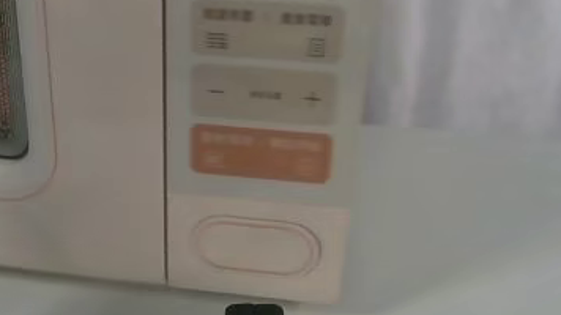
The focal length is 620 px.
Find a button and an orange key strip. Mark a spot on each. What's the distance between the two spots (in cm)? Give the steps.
Button: at (256, 246), depth: about 27.8 cm
Orange key strip: at (259, 155), depth: about 26.0 cm
Difference in the image plane: about 4.2 cm
Depth difference = 27.8 - 26.0 = 1.8 cm
Distance = sqrt(difference in the image plane^2 + depth difference^2) = sqrt(4.2^2 + 1.8^2) = 4.6 cm
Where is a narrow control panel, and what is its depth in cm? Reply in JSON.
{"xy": [279, 14], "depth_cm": 23.6}
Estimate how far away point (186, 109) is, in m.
0.26
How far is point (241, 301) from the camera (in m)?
0.30
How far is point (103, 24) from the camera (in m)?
0.25
